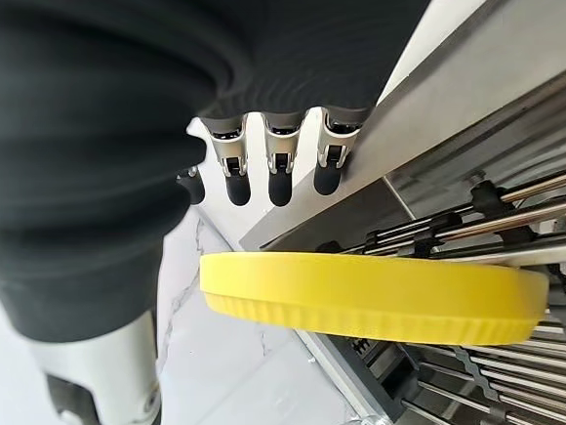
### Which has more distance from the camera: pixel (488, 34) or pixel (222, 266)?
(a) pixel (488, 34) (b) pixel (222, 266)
b

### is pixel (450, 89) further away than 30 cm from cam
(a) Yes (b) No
b

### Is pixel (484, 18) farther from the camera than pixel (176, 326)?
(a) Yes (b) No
b

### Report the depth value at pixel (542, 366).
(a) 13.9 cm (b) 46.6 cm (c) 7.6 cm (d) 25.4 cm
d

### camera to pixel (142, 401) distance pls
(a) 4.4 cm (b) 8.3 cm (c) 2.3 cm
b

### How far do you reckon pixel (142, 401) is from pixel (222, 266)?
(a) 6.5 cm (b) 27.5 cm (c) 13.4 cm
a

